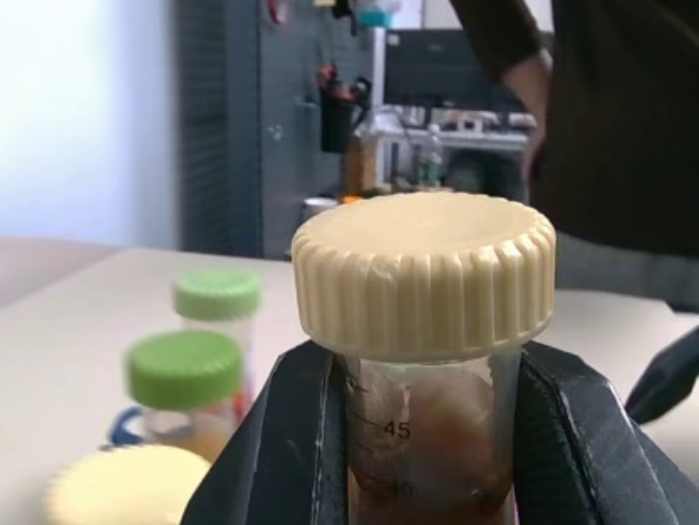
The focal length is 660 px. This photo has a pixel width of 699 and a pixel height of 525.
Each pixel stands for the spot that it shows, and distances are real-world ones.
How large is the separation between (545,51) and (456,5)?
0.122 m

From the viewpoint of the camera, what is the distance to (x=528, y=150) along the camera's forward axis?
2.727 feet

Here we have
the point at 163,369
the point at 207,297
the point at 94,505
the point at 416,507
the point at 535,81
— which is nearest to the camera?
the point at 416,507

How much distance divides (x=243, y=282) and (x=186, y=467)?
13.0cm

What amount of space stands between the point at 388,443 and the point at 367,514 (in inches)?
0.53

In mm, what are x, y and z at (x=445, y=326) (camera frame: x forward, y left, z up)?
(70, -10, -7)

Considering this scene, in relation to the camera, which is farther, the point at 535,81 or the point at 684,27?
the point at 535,81

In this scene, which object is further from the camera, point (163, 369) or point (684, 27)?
point (684, 27)

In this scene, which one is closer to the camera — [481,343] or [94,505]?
[481,343]

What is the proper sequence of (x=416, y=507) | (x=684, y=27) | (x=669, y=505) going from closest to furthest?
1. (x=669, y=505)
2. (x=416, y=507)
3. (x=684, y=27)

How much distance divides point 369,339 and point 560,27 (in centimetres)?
77.5

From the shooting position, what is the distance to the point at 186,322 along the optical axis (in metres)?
0.259

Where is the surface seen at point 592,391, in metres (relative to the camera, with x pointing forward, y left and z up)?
(0.075, -0.028, -0.015)

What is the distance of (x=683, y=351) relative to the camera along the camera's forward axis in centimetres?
28.7

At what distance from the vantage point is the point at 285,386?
0.078 meters

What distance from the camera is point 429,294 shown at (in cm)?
6.9

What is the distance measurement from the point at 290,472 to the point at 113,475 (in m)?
0.090

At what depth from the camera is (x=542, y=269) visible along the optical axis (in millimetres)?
76

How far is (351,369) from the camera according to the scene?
7.9 cm

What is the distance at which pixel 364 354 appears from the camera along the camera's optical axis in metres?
0.074

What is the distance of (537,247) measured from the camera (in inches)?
2.96

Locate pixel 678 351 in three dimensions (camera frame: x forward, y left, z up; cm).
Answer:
(28.8, -14.6, -4.0)
